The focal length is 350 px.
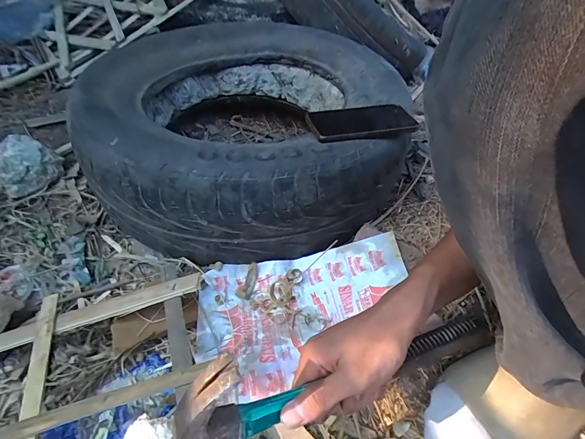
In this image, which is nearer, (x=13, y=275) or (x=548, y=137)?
(x=548, y=137)

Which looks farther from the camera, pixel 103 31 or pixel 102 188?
pixel 103 31

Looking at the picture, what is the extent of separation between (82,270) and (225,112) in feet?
1.666

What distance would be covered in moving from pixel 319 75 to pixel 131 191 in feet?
1.556

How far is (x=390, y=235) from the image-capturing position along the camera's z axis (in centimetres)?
53.4

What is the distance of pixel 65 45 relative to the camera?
3.452ft

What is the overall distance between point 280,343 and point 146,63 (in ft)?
1.984

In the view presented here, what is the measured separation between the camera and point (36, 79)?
994 millimetres

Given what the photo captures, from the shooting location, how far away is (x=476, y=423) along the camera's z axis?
36.8cm

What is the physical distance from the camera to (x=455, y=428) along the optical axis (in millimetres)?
371

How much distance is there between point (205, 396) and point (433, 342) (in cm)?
22.7

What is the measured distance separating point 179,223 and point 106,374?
0.209 metres

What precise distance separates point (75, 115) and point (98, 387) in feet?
1.246

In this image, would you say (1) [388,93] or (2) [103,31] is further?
(2) [103,31]

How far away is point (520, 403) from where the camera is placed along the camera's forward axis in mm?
353

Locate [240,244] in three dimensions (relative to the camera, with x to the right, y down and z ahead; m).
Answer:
(-0.075, 0.036, 0.504)

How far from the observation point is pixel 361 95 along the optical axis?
62.3cm

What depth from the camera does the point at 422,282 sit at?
320 millimetres

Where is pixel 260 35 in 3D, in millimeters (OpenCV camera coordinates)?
(-78, -445, 846)

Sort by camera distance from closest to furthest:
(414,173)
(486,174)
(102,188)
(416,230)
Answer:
(486,174) → (102,188) → (416,230) → (414,173)

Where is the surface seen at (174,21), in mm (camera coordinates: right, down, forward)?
(-346, -579, 1023)

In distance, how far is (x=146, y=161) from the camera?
17.70 inches

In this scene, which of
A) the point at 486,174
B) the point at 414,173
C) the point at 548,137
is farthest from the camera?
the point at 414,173
